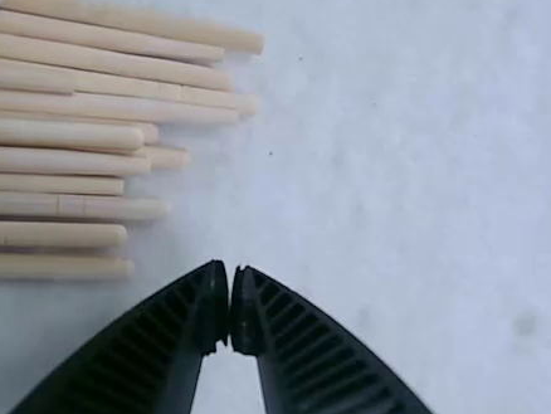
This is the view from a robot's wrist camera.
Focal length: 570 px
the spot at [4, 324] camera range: 13.1 cm
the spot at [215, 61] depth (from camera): 15.4 cm
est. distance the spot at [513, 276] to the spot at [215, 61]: 11.1 cm
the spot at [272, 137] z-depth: 15.9 cm
